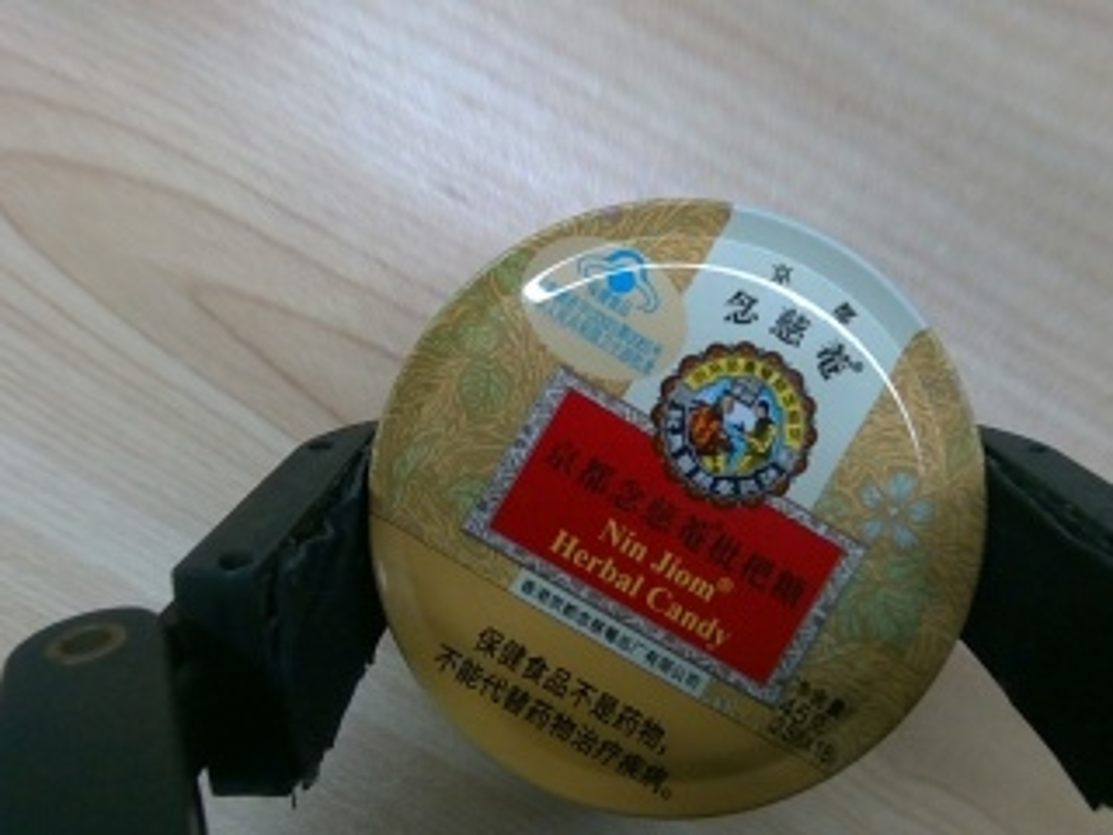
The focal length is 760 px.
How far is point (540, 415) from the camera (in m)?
0.08
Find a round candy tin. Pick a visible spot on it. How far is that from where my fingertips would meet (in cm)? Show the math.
Where the fingertips would meet: pixel (656, 460), depth: about 11.2 cm
Round candy tin: pixel (676, 457), depth: about 7.7 cm
Ahead = object depth - fingertip depth = 7.7 - 11.2 = -3.5 cm
Right of the fingertips: about -0.1 cm
Down from the fingertips: about -0.2 cm
Distance = sqrt(ahead^2 + right^2 + down^2) = sqrt((-3.5)^2 + (-0.1)^2 + (-0.2)^2) = 3.5 cm
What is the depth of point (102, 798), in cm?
4.7
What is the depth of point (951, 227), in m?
0.12
